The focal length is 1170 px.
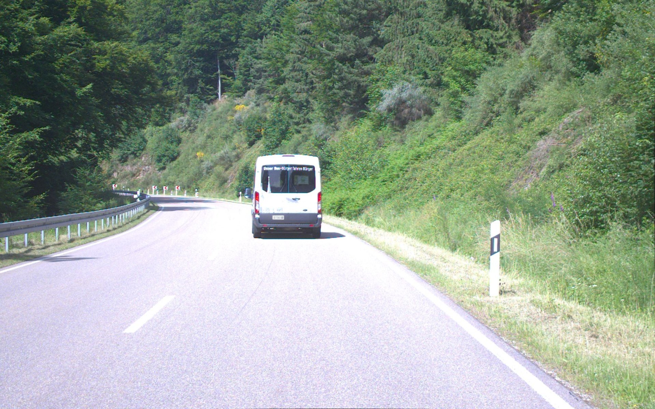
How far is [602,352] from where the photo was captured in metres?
10.5

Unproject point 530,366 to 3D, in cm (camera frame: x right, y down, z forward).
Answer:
(176, 142, 1004)

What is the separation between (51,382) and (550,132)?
104ft

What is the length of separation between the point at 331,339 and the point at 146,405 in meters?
3.75

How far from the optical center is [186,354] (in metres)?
10.6

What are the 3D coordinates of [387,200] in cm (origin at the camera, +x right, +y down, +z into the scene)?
(302, 2, 5720)

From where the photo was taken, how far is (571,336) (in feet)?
38.6

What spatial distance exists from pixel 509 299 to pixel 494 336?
12.5 feet

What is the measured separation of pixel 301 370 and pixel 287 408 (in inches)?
63.8

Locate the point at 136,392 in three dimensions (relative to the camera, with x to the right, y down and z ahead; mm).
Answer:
(-1401, 1416, 8674)

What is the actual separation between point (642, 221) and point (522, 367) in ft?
36.9

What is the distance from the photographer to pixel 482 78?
6287cm

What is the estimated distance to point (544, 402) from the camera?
8.39 meters

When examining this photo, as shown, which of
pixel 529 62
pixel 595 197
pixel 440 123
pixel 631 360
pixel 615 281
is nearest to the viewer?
pixel 631 360

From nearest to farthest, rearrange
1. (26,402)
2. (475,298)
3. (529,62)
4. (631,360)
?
(26,402)
(631,360)
(475,298)
(529,62)

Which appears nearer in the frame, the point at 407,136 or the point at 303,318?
the point at 303,318

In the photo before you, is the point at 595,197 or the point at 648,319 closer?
the point at 648,319

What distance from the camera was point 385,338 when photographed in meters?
11.8

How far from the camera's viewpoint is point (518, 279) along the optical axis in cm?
2006

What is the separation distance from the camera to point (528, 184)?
33.7 m

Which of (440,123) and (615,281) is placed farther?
(440,123)

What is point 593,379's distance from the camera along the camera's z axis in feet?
30.9

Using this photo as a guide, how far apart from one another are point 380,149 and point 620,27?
3263 centimetres
